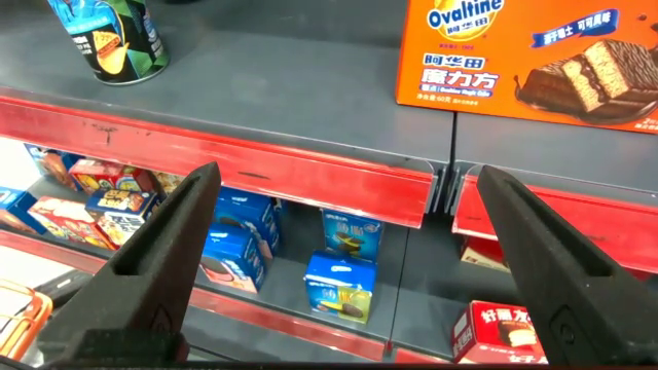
camera to pixel column 267, row 308 distance pls
Answer in cm. Round it. Answer in a sentence.
The distance between the lens and pixel column 267, row 308 is 60 cm.
please estimate depth for pixel column 513, row 331
Answer in cm. Round it. Answer in a sentence.
Pixel column 513, row 331 is at a depth of 44 cm.
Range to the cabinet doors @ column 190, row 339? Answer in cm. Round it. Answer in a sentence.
The camera can't see the cabinet doors from here.
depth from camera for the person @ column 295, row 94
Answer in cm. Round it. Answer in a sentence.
The camera can't see the person from here.
Can you tell how far the orange box @ column 524, row 51 is from the camera? Answer in cm. Round it. Answer in a sentence.
From the viewpoint of this photo, the orange box @ column 524, row 51 is 21 cm away.
